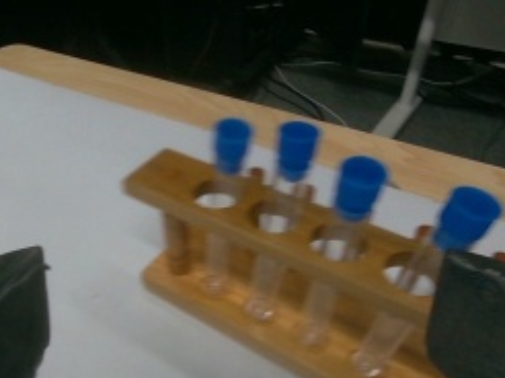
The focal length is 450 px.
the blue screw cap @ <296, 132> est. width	0.012 m
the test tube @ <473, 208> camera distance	0.140 m
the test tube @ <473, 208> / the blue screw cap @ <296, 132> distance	0.067 m
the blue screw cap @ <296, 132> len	0.022 m
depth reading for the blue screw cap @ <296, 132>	0.173 m
